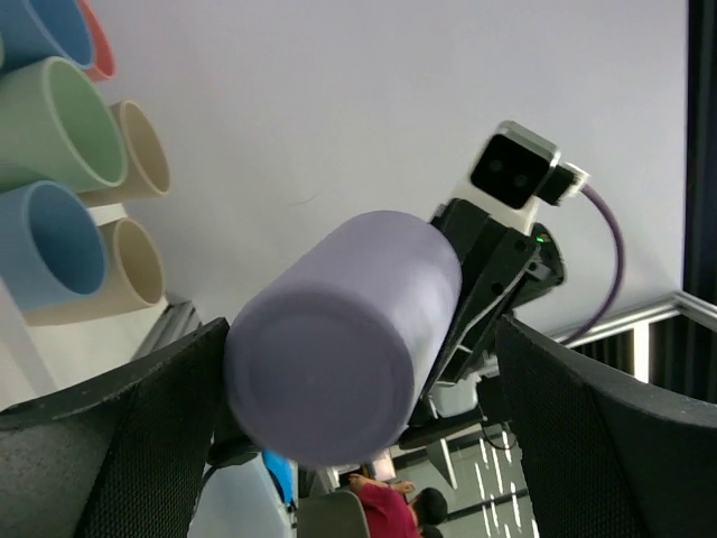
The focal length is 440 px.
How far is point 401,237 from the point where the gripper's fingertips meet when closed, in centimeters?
4.4

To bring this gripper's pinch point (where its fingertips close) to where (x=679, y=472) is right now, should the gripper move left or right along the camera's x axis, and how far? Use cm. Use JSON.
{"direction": "right", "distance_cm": 4.5}

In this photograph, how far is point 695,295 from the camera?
888mm

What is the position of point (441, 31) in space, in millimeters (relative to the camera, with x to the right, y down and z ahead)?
(114, -355, 648)

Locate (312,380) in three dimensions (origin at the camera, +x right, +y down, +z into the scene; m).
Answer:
(-0.015, 0.032, 0.126)

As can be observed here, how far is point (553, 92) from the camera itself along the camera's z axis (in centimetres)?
69.7

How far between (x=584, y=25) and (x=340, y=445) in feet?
2.513

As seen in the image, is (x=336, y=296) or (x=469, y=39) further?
(x=469, y=39)

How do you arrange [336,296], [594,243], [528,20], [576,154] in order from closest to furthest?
[336,296], [528,20], [576,154], [594,243]

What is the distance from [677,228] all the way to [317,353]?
93.3cm

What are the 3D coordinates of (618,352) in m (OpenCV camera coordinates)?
(1.830, 0.589, 3.139)

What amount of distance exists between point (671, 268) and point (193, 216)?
0.900 metres

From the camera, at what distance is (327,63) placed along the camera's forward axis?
0.649 m

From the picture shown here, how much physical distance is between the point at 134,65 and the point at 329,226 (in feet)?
1.203

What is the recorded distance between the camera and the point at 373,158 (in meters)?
0.707

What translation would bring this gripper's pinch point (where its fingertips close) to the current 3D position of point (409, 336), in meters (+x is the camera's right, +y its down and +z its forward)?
(0.014, 0.000, -0.024)

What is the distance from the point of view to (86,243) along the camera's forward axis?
1.025 ft

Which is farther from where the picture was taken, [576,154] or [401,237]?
[576,154]

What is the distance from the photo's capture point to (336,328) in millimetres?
121

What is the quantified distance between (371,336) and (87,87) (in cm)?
32.5

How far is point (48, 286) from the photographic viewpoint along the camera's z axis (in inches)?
9.99

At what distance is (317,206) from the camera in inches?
28.60

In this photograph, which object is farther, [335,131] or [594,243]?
[594,243]

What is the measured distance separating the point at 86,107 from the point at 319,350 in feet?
1.046

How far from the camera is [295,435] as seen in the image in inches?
5.16

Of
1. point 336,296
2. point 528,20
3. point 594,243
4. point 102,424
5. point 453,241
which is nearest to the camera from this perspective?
point 102,424

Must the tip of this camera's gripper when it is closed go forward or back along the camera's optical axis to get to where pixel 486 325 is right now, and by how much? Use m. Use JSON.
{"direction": "forward", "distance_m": 0.118}
